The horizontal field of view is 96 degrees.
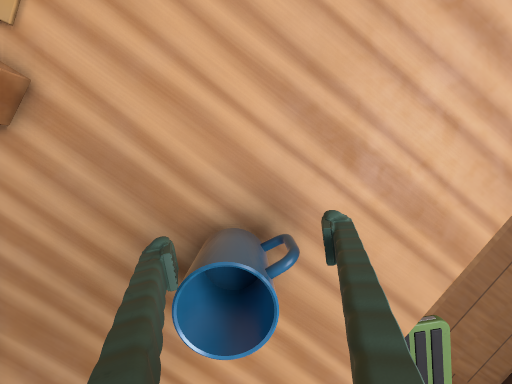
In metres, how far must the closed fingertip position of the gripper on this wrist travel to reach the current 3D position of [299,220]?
0.091

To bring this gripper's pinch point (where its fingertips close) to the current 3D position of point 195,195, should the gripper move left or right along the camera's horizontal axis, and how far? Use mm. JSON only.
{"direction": "left", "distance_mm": 68}

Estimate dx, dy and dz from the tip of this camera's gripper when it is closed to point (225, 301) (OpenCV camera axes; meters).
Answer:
(-0.030, 0.079, 0.045)

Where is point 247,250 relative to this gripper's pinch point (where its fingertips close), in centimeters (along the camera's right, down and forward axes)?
(-0.2, 0.7, -0.5)

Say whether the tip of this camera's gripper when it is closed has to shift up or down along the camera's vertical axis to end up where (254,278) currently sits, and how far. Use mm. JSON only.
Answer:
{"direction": "down", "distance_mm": 61}

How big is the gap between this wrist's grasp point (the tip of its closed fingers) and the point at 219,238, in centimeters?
4.2

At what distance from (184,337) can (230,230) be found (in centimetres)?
11.6

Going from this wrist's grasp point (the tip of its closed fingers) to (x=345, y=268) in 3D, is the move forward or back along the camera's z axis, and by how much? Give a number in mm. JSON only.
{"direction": "back", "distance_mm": 103}

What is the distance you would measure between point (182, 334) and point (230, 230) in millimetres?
115

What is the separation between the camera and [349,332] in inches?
3.33

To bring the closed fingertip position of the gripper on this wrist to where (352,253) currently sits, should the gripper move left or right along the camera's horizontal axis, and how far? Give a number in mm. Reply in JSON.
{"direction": "right", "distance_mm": 65}

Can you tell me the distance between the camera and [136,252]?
11.55 inches

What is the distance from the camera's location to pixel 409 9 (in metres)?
0.264

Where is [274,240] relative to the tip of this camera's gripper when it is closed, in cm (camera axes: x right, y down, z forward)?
(2.7, 0.5, 3.6)

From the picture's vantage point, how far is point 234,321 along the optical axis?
242 mm

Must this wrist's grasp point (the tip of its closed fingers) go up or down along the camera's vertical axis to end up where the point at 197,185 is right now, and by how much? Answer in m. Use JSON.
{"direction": "up", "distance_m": 0.058}

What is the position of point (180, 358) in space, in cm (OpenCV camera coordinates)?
(-10.3, 22.7, 31.6)

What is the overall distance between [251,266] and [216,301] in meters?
0.108

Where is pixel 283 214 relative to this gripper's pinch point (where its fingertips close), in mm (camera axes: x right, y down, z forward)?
(41, -21, 64)

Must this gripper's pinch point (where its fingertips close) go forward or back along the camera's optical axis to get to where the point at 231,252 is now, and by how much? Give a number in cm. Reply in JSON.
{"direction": "back", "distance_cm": 1.9}
